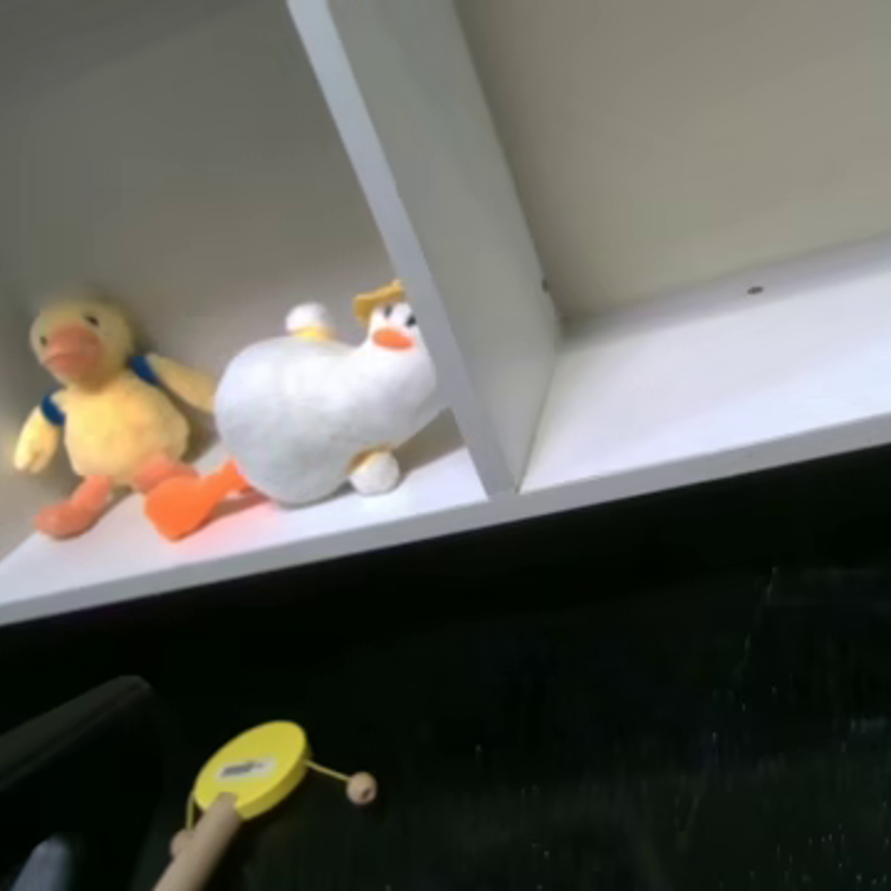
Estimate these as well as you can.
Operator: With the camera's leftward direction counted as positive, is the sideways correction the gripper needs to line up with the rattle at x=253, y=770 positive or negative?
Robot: Positive.
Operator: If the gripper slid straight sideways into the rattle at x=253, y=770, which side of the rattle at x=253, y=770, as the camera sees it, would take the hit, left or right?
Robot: Right.
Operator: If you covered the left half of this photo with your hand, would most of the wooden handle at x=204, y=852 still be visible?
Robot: No.
